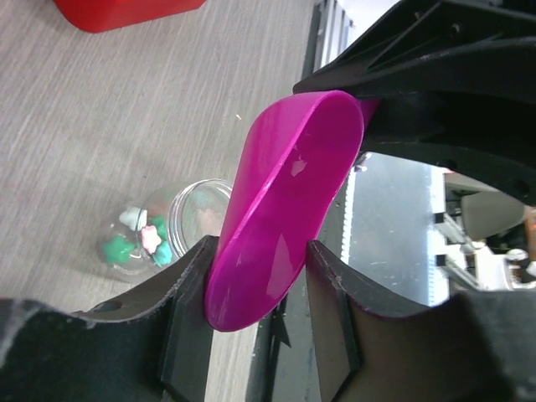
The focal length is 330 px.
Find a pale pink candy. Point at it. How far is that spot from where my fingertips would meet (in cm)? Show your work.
Where the fingertips would meet: pixel (261, 243), depth ≈ 14.9 cm
Pale pink candy: pixel (152, 240), depth ≈ 28.8 cm
Forward = object depth - fingertip depth = 28.8 - 14.9 = 13.9 cm
Right of the fingertips ≈ -9.9 cm
Down from the fingertips ≈ 1.5 cm
Straight-line distance = √(forward² + right² + down²) = √(13.9² + (-9.9)² + 1.5²) = 17.1 cm
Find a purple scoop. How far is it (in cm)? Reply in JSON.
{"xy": [293, 198], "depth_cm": 16.6}
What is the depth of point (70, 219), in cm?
26.5
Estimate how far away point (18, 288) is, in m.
0.234
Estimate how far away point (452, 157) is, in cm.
16.0
